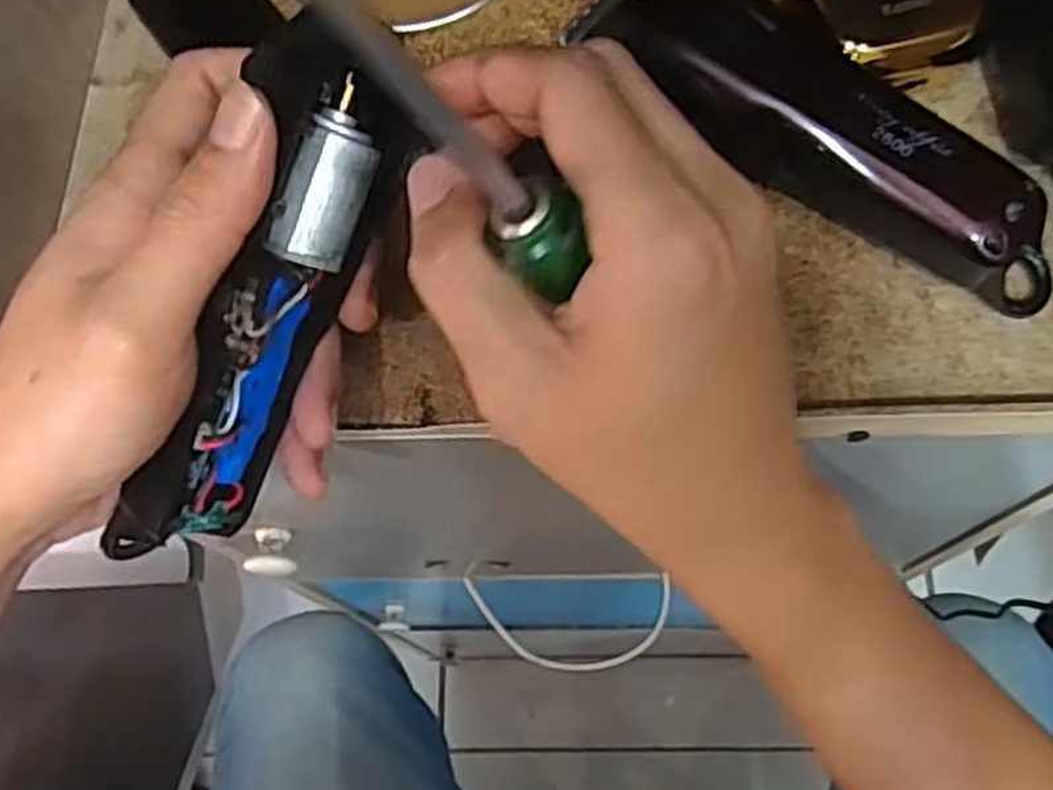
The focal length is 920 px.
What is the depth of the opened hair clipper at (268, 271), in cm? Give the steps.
Edges: (306, 15), (143, 555)
Physical size ~ 15.8 cm
Size in pixels = sqrt((306 - 143)**2 + (555 - 15)**2) = 564 px
Distance = focal length * physical size / size in pixels = 920 * 15.8 / 564 = 25.8 cm
